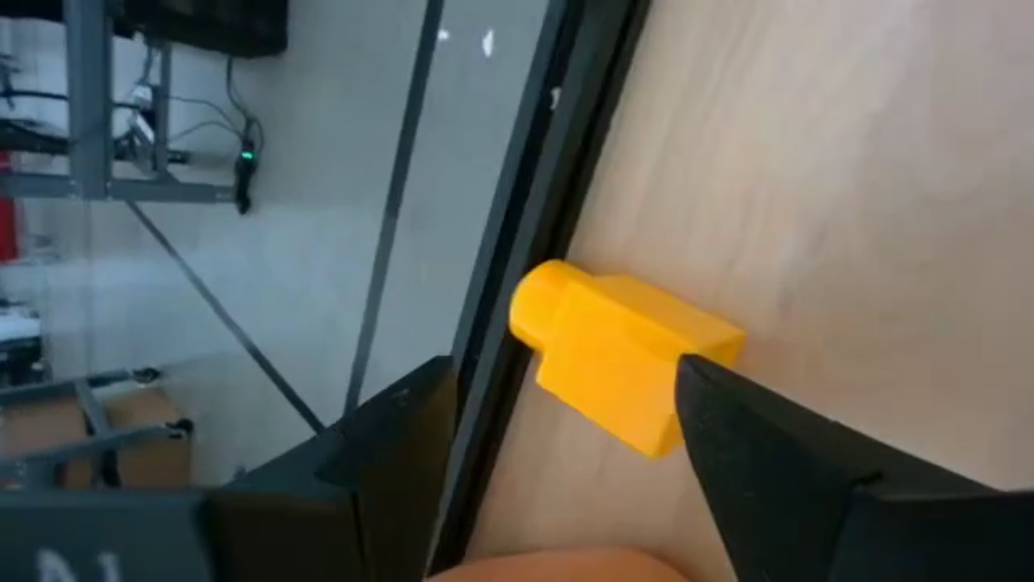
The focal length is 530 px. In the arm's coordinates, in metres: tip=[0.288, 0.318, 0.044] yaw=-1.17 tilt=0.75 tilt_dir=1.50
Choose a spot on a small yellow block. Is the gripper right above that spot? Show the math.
Small yellow block: at (611, 330)
Where the gripper would land: (615, 374)
Gap right in the picture ≈ -0.001 m
Gap up in the picture ≈ 0.010 m
Picture right, in the arm's axes = (cos(yaw), sin(yaw)) = (cos(-1.17), sin(-1.17)) = (0.390, -0.921)
Picture up, in the arm's axes = (-sin(yaw), cos(yaw)) = (0.921, 0.390)
Move = gap right × picture right + gap up × picture up = -0.001 × (0.390, -0.921) + 0.010 × (0.921, 0.390) = (0.009, 0.005) m
New position = tip + move = (0.288, 0.318) + (0.009, 0.005) = (0.297, 0.323) m
Distance to move = √(0.009² + 0.005²) = 0.010 m
Lined up (within 0.02 m)? 0.010 < 0.02, so yes
